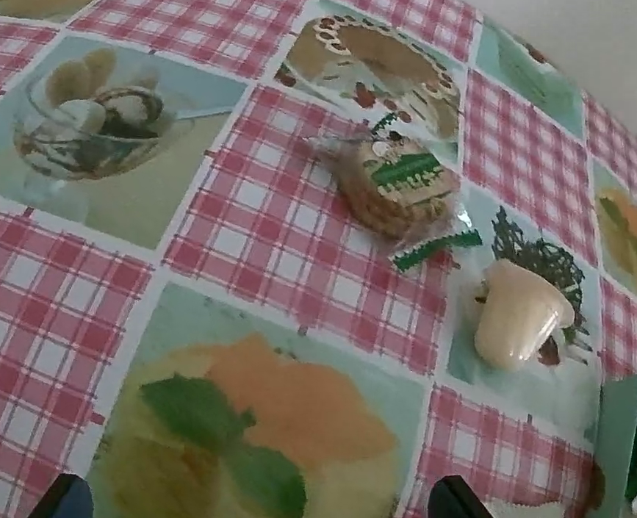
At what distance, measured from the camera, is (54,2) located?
0.740 feet

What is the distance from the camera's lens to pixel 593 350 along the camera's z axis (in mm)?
237

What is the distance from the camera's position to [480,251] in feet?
0.760

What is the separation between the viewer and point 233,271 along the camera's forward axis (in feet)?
0.579

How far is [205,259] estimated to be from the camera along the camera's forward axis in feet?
0.573

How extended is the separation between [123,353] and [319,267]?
0.087 metres

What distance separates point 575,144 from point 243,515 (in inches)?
14.26

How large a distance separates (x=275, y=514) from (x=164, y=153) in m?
0.158

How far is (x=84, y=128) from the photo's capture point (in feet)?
0.612

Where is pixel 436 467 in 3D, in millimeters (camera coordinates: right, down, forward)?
(51, 83, 167)

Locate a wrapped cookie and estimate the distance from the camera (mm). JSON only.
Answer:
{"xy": [394, 184], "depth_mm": 201}

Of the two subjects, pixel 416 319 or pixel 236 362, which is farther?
pixel 416 319

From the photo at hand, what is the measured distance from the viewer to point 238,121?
21.6 centimetres

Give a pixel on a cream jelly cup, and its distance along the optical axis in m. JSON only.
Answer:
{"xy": [516, 322], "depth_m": 0.182}

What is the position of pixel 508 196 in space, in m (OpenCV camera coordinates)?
(0.117, -0.043, 0.262)

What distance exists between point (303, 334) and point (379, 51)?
0.210 meters

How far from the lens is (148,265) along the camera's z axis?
16.5 centimetres

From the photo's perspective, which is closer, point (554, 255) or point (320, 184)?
point (320, 184)

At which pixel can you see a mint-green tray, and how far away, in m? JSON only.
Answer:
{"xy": [614, 461], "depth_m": 0.184}

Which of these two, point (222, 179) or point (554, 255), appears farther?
point (554, 255)
